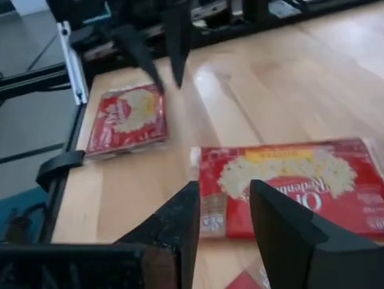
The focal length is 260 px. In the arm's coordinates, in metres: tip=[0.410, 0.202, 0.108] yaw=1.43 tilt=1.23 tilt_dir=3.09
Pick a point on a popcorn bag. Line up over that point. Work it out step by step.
Popcorn bag: pixel (305, 189)
Spot straight below the gripper: (253, 288)
Gap right in the picture ≈ 0.054 m
Gap up in the picture ≈ 0.068 m
Picture right, in the arm's axes = (cos(yaw), sin(yaw)) = (cos(1.43), sin(1.43)) = (0.140, 0.990)
Picture up, in the arm's axes = (-sin(yaw), cos(yaw)) = (-0.990, 0.140)
Move = gap right · picture right + gap up · picture up = 0.054 · (0.140, 0.990) + 0.068 · (-0.990, 0.140) = (-0.060, 0.063) m
New position = tip + move = (0.410, 0.202) + (-0.060, 0.063) = (0.350, 0.265) m
Length of the move = √((-0.060)² + 0.063²) = 0.087 m
Lined up before moving (within 0.02 m)? 0.087 ≥ 0.02, so no
